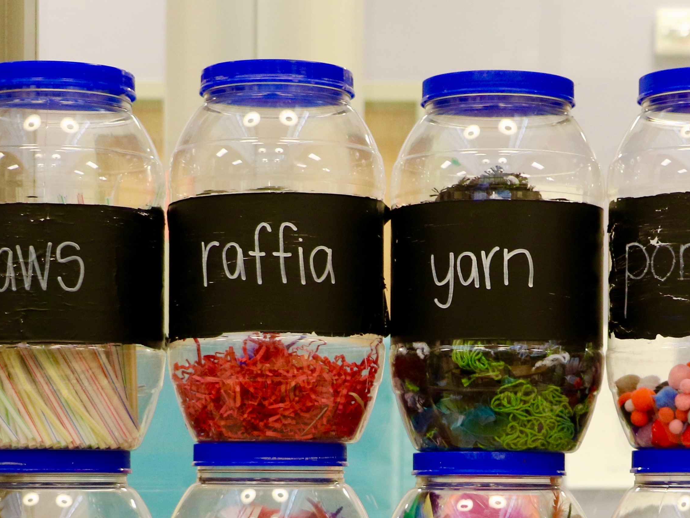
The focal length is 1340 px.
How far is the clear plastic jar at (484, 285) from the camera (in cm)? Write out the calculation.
Opposite edges: (498, 69), (493, 451)
Physical size ≈ 33.1 cm
Size in the image = sqrt((498 - 493)^2 + (451 - 69)^2) = 382 px
Depth = focal length * physical size / size in the image = 1340 * 33.1 / 382 = 116.1 cm
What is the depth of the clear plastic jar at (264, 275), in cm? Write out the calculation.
Opposite edges: (278, 58), (276, 441)
Physical size ≈ 33.5 cm
Size in the image = sqrt((278 - 276)^2 + (441 - 58)^2) = 383 px
Depth = focal length * physical size / size in the image = 1340 * 33.5 / 383 = 117.2 cm
